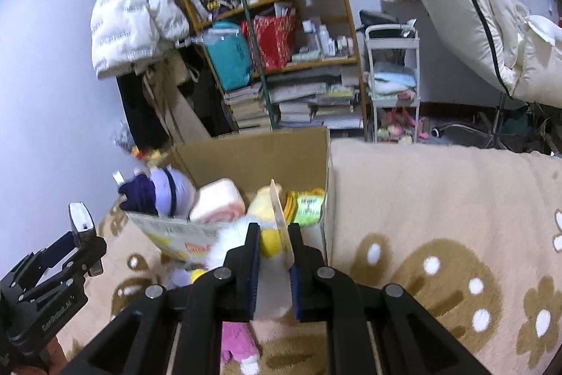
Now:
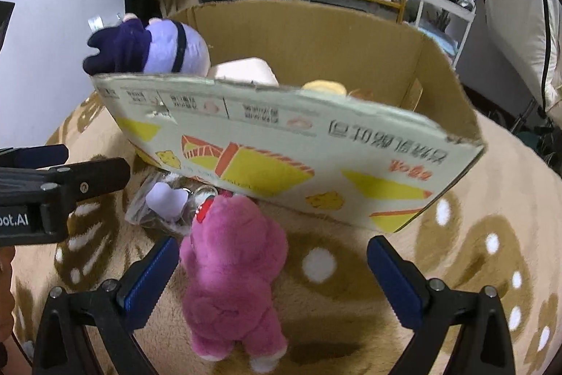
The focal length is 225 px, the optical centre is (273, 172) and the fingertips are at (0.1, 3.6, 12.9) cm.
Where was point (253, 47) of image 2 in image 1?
[222, 169]
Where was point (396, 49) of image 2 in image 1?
[310, 148]
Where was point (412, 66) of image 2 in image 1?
[324, 154]
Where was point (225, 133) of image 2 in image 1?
[202, 241]
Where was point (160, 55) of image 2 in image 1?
[162, 196]
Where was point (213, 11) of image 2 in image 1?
[190, 150]
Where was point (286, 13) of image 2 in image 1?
[234, 143]
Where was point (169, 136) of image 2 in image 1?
[177, 243]
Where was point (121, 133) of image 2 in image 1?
[150, 240]
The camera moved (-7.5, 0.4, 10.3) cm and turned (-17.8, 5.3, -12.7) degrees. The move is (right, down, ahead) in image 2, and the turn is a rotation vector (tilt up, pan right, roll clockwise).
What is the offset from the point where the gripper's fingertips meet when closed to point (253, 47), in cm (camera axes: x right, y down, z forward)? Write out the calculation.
Same point in image 1: (222, 169)
Lens distortion: large, but it mostly cancels out here
Without the rotation = (222, 169) rotated by (17.8, -5.3, 12.7) degrees = (206, 81)
Shift in x = 206 - 253 = -47 px
Pixels from centre = 206 - 273 = -67 px
Depth = (focal length * move right - pixels from centre * move ahead) / shift = (225 * (-7.5) - (-67) * 10.3) / (-47) = (-1687.5 - (-690.1)) / (-47) = -997.4 / (-47) = 21.2 cm
Right of the camera ≈ -2.1 cm
Down from the camera ≈ -13.3 cm
Offset = (right, down, depth) - fingertips = (-2.1, -13.3, 21.2) - (0.1, 3.6, 12.9) = (-2.2, -16.9, 8.3) cm
Between the fingers? no
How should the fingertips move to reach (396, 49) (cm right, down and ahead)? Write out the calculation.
Same point in image 1: (310, 148)
Lens distortion: too large to triangulate
Estimated depth ≈ 15.9 cm
Right of the camera ≈ 11.3 cm
Down from the camera ≈ -11.3 cm
Offset = (right, down, depth) - fingertips = (11.3, -11.3, 15.9) - (0.1, 3.6, 12.9) = (11.2, -14.9, 3.0) cm
Between the fingers? no
